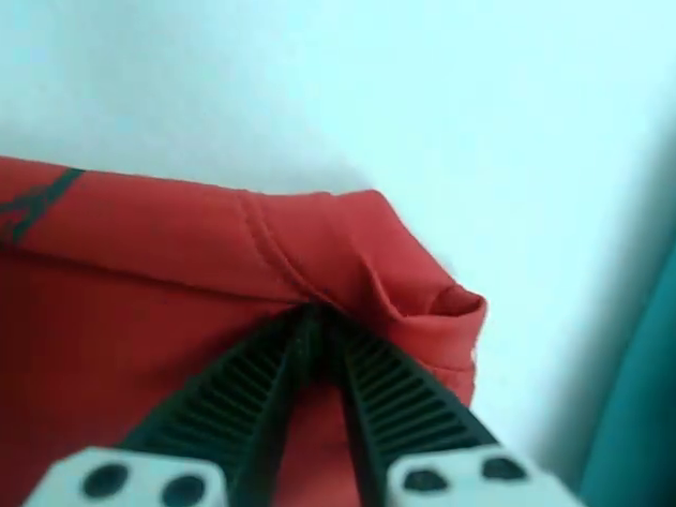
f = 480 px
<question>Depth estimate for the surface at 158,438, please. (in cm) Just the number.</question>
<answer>8.4</answer>
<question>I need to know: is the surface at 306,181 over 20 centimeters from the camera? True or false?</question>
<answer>false</answer>
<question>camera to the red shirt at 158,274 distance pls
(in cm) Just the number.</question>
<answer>11.8</answer>
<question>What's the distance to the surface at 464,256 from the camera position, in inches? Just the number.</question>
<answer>4.8</answer>
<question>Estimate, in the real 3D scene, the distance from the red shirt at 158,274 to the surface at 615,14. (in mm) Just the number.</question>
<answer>128</answer>
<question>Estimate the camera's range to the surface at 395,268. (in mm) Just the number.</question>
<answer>118</answer>
